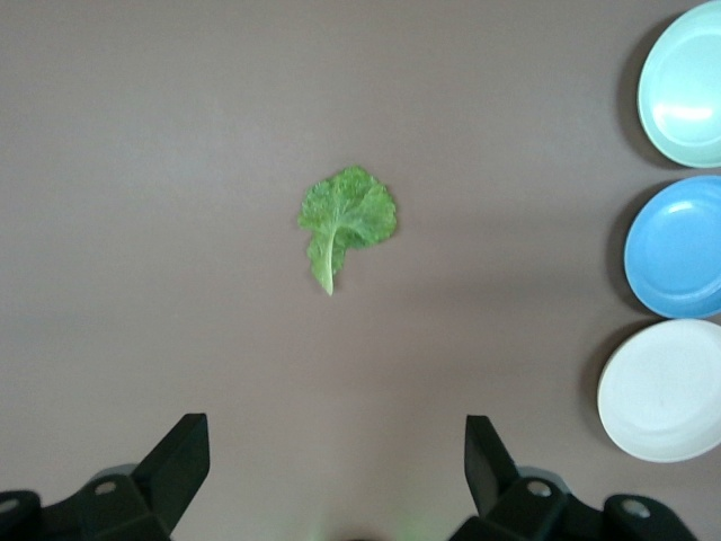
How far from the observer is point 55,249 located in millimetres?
609

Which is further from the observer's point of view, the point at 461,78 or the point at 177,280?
the point at 177,280

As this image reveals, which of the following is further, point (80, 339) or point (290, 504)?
point (290, 504)

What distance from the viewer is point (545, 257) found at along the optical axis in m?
0.618

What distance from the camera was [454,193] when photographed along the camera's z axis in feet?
1.962

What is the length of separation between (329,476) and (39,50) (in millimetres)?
716

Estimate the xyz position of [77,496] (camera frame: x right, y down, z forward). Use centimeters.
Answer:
(-6.8, 5.2, 10.3)

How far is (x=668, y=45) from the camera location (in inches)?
21.66

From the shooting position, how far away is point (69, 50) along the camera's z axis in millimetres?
555

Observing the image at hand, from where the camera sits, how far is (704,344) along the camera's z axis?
24.78 inches

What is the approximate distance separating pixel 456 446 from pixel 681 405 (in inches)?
13.53

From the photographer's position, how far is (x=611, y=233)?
0.612 metres

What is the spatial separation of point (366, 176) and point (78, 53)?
0.402 meters

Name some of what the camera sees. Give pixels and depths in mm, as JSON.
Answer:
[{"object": "lettuce", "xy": [343, 220], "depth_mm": 589}]

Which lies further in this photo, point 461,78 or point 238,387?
point 238,387

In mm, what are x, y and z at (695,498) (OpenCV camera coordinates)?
(534, 360, 699)

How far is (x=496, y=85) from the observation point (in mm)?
569

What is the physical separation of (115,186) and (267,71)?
25.9 cm
